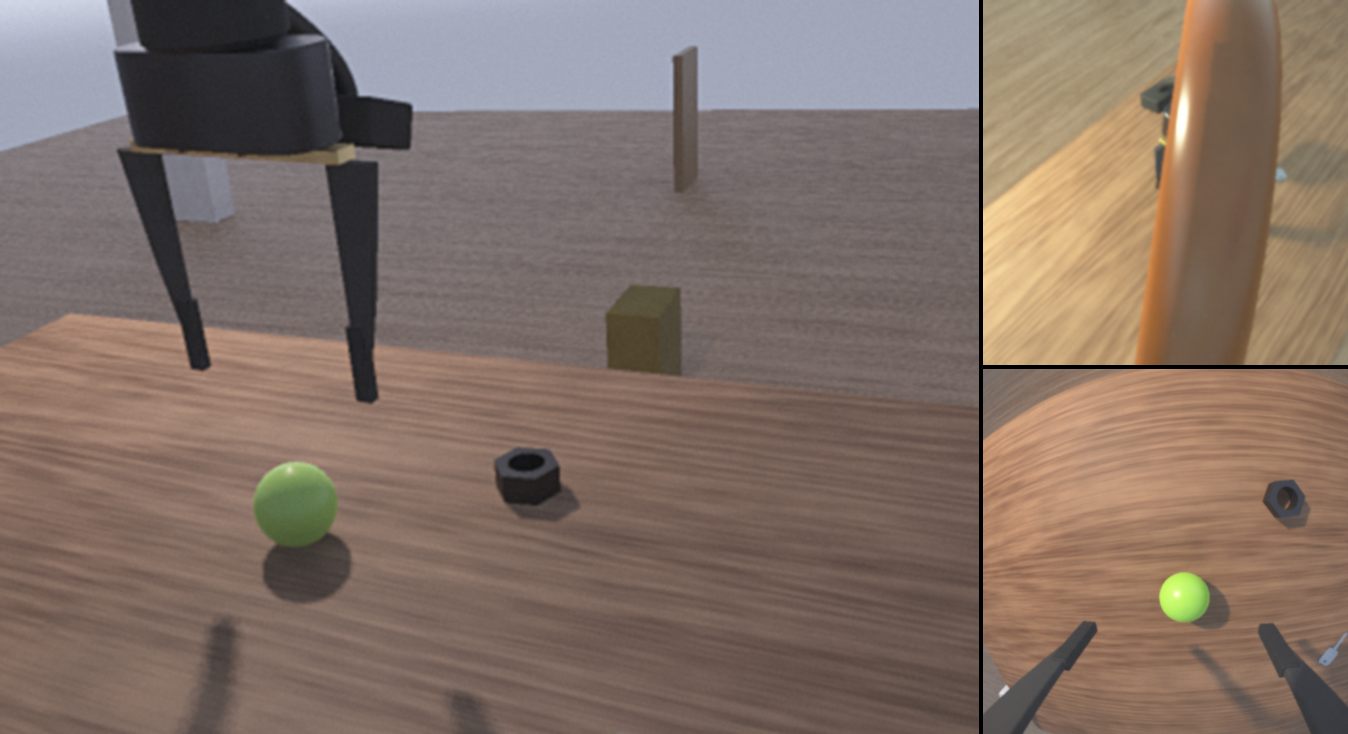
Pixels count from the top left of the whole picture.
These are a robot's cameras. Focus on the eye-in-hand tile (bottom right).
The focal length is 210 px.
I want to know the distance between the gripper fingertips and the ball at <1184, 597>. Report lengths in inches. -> About 1.8 in from the ball at <1184, 597>.
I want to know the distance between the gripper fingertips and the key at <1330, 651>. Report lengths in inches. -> About 9.0 in from the key at <1330, 651>.
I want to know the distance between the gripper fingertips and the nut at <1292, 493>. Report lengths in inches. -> About 6.0 in from the nut at <1292, 493>.
